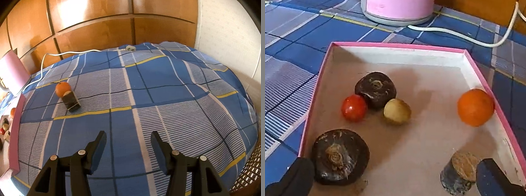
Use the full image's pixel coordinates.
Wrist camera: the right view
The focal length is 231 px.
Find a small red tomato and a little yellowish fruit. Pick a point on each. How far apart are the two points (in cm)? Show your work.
Small red tomato: pixel (354, 107), depth ≈ 21.9 cm
Little yellowish fruit: pixel (396, 111), depth ≈ 21.9 cm
Gap in the image plane ≈ 4.0 cm
Depth gap = 21.9 - 21.9 = 0.0 cm
Straight-line distance = √(gap in the image plane² + depth gap²) = √(4.0² + 0.0²) = 4.0 cm
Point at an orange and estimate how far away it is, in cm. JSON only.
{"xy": [474, 107], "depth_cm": 22.3}
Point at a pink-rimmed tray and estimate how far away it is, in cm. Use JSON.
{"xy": [514, 141], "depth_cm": 19.3}
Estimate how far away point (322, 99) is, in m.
0.238
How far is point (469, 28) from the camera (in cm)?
44.3
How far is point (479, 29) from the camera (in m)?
0.447
